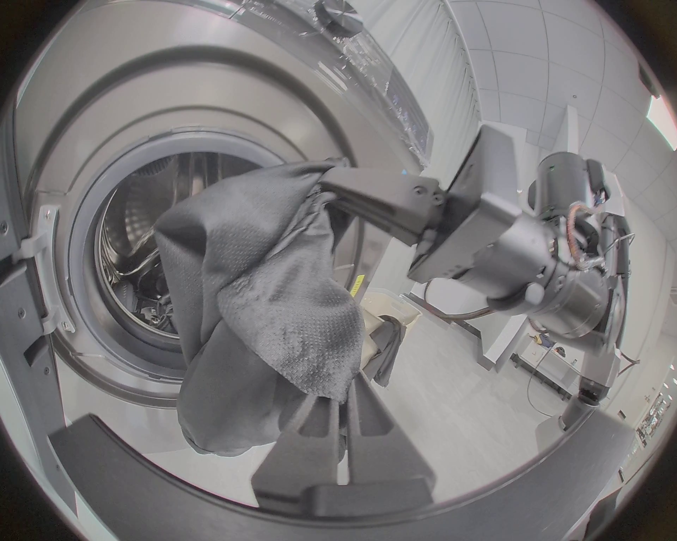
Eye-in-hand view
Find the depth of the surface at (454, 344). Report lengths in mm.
1538mm.

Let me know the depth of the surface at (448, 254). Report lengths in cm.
7.8cm.

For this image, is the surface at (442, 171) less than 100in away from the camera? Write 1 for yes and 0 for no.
1

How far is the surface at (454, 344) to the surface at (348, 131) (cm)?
197.2cm.

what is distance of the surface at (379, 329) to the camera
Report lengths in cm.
56.9cm.

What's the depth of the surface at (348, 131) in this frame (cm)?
18.4cm.

